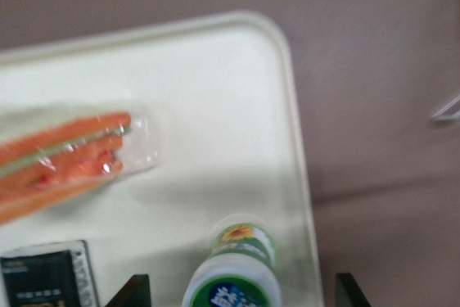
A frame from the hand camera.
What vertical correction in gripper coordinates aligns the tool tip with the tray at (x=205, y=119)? Up 0.079 m
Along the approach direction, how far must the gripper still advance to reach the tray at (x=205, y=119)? 0.095 m
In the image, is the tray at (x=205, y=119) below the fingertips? Nope
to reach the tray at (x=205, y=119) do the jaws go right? Nope
